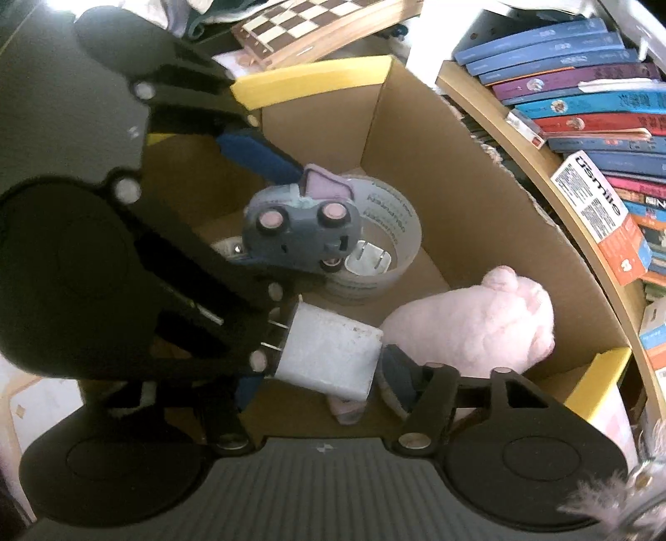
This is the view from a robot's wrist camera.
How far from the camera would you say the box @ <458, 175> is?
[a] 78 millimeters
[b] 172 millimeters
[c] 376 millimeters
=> [b] 172 millimeters
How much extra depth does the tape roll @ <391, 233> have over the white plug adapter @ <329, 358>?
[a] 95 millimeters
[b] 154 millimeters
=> [a] 95 millimeters
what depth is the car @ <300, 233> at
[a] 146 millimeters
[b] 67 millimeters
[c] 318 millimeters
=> [a] 146 millimeters
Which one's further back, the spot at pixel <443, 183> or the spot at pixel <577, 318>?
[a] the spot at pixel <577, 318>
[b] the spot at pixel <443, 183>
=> [b] the spot at pixel <443, 183>
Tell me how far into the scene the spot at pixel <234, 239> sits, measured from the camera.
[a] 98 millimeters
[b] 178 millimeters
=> [b] 178 millimeters
